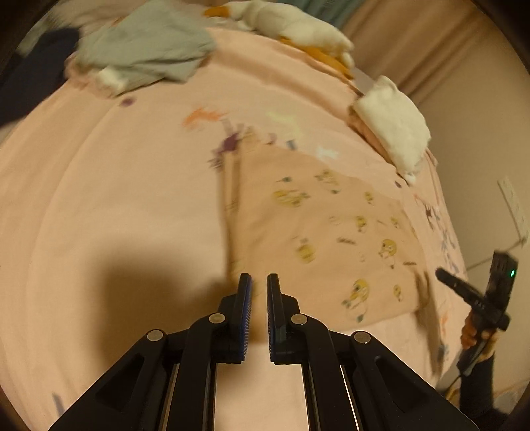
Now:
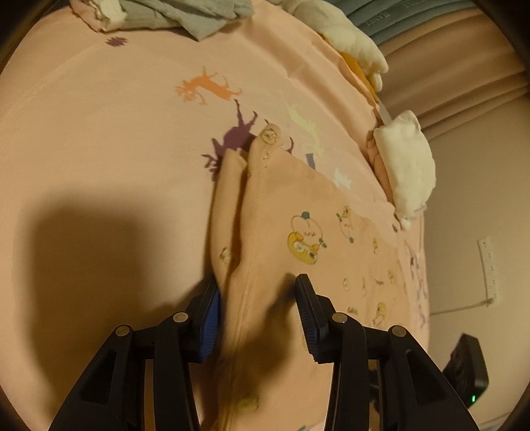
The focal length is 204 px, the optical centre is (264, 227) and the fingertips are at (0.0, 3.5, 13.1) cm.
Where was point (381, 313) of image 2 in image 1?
[387, 249]
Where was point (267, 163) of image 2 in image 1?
[250, 153]
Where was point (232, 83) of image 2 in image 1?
[219, 108]
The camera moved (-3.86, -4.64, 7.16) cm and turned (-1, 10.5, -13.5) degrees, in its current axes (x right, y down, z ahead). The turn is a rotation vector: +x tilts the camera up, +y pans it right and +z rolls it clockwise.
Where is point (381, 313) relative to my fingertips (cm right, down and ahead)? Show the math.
In image 1: (387, 249)
Lens distortion: too large to triangulate
Estimated depth ~ 21.5 cm
Right of the camera ~ 15.1 cm
Down from the camera ~ 11.0 cm
From the fingertips = (right, down, depth) - fingertips = (15.1, 11.0, 21.5) - (0.0, 3.5, 13.1) = (15.1, 7.5, 8.4) cm
Would the fingertips close on that exact spot? no
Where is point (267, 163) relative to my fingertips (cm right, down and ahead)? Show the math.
In image 1: (250, 153)
Lens distortion: small
Without the rotation = (250, 153) rotated by (1, -10.5, 13.5) degrees = (231, 142)
Disparity in x = 231 - 267 = -36 px
Pixels from centre = 231 - 264 = -33 px
Depth = (focal length * move right - pixels from centre * move ahead) / disparity = (204 * (-3.86) - (-33) * 7.16) / (-36) = (-787.44 - (-236.28)) / (-36) = -551.16 / (-36) = 15.3 cm
Right of the camera ~ 0.3 cm
Down from the camera ~ -5.0 cm
From the fingertips = (right, down, depth) - fingertips = (0.3, -5.0, 15.3) - (0.0, 3.5, 13.1) = (0.3, -8.5, 2.2) cm
Would the fingertips close on that exact spot? no
